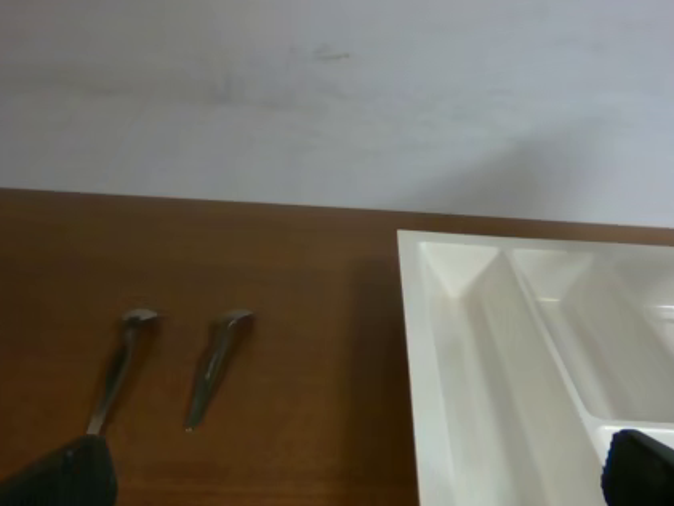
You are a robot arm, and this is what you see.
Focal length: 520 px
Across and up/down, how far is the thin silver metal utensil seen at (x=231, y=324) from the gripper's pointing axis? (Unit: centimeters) left by 10.5 centimeters, then down by 14.3 centimeters
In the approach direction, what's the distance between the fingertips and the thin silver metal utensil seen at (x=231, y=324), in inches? about 11.1 inches
